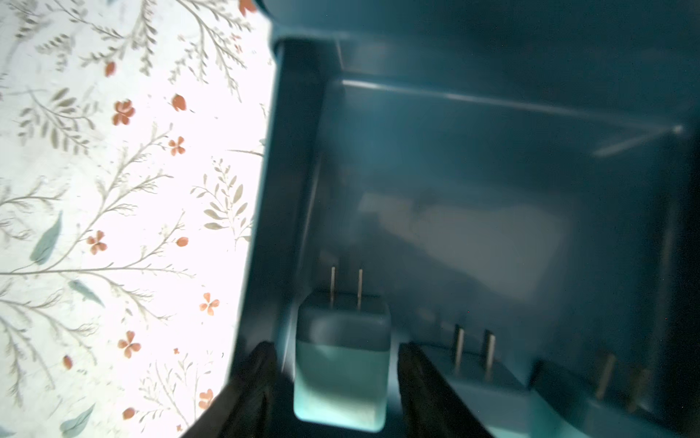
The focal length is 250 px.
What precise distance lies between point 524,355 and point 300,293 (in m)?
0.114

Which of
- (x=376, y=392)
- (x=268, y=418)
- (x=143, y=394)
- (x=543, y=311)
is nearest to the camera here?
(x=268, y=418)

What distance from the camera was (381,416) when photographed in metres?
0.100

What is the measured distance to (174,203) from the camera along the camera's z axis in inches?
5.85

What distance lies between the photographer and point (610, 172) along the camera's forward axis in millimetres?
117

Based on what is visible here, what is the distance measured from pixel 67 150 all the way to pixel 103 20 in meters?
0.085

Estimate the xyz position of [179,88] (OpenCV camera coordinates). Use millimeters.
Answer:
(-101, -74, 154)

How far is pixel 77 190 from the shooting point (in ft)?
0.514

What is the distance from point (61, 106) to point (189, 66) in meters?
0.093

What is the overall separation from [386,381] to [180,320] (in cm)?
12.0

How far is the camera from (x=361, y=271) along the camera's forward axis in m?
0.129

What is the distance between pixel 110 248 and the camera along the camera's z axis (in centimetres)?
15.1

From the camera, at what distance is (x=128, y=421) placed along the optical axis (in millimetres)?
142

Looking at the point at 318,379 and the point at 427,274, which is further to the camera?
the point at 427,274

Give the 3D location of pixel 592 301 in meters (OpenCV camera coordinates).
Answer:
(0.120, 0.038, 0.117)

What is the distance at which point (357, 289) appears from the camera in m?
0.129

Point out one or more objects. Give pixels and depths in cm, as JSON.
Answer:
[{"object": "mint green rounded plastic plug", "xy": [341, 371], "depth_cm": 9.8}]

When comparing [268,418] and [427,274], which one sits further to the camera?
[427,274]
